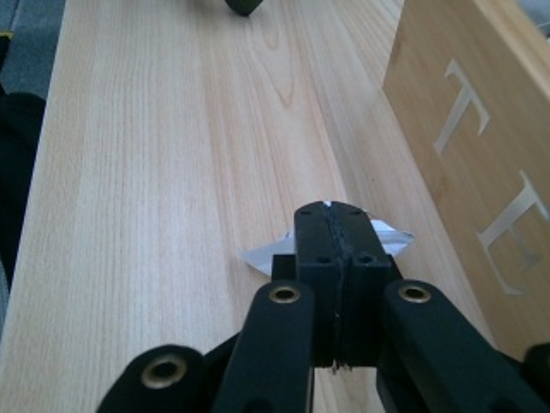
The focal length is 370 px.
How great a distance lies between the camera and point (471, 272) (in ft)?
0.461

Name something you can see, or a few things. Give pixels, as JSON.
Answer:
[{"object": "white sachet", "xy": [389, 238]}]

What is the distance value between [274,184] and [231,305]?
0.189 ft

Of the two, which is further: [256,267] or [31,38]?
[31,38]

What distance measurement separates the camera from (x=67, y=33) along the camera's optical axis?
9.25 inches

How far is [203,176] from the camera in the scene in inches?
6.89

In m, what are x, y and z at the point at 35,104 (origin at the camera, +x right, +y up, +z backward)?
(-0.180, 0.077, -0.290)

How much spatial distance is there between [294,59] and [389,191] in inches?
4.02

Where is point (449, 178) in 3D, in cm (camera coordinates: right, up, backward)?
(7.1, 1.2, -14.8)

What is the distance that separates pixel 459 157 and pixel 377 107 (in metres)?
0.068

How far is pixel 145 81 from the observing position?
0.690 ft

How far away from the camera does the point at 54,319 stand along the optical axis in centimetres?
14.3

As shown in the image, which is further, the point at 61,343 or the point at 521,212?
the point at 61,343

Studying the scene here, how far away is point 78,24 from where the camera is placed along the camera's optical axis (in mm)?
240

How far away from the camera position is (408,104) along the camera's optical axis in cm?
17.6

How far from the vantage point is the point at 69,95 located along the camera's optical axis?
207 mm

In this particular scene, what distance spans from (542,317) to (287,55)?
181mm

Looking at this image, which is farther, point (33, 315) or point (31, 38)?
point (31, 38)
